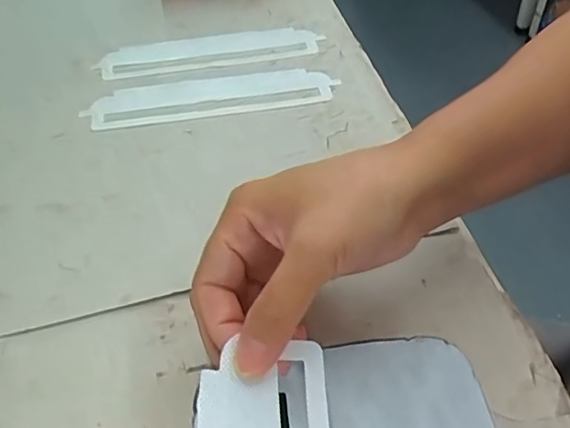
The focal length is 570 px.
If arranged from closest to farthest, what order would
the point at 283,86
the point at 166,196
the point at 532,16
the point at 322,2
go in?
the point at 166,196
the point at 283,86
the point at 322,2
the point at 532,16

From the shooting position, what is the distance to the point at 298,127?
1.310 ft

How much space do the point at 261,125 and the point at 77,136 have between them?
129 millimetres

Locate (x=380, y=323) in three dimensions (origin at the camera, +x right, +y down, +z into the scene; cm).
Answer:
(4.9, 5.6, 28.8)

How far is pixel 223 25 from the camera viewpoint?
0.522 metres

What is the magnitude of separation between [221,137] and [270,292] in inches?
7.85

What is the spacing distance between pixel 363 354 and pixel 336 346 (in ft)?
0.046

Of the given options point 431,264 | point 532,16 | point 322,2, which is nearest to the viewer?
point 431,264

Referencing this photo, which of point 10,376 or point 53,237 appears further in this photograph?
point 53,237

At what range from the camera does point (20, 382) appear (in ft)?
0.899

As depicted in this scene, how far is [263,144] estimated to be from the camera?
387 mm

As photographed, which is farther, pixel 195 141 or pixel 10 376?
pixel 195 141

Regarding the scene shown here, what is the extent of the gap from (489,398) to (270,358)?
4.14 inches

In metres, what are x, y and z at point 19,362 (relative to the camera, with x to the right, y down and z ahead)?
(-0.128, 0.072, 0.281)

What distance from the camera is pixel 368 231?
22.9cm

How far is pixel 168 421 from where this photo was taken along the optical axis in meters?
0.257

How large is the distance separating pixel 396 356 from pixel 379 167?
0.094m

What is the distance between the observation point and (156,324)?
0.960 feet

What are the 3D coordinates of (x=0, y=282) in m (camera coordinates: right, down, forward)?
(-0.153, 0.037, 0.313)

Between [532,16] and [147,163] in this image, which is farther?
[532,16]

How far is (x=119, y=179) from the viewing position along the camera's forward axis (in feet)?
1.216

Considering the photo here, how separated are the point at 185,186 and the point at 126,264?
0.231 ft

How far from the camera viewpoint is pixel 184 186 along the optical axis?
0.365 meters
